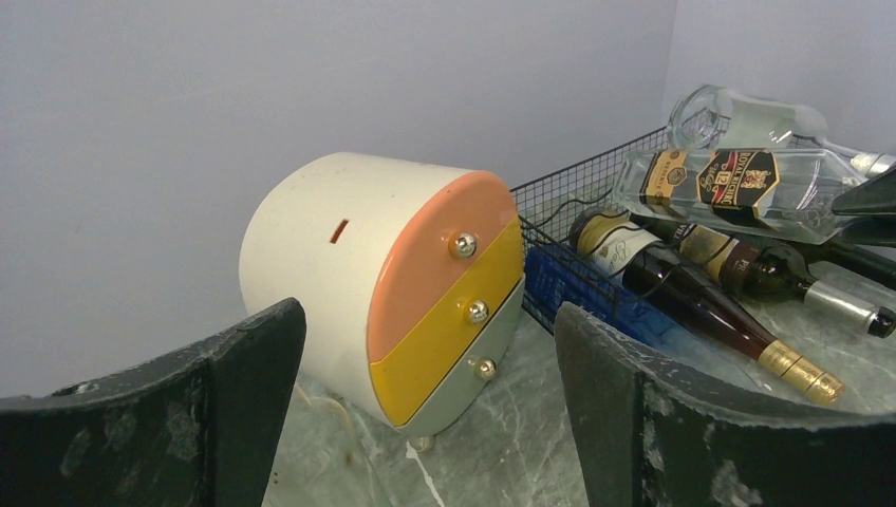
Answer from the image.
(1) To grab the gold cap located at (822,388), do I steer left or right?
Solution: right
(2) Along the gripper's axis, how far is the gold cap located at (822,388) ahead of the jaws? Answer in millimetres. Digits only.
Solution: 86
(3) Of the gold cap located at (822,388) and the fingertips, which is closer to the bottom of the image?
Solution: the gold cap located at (822,388)
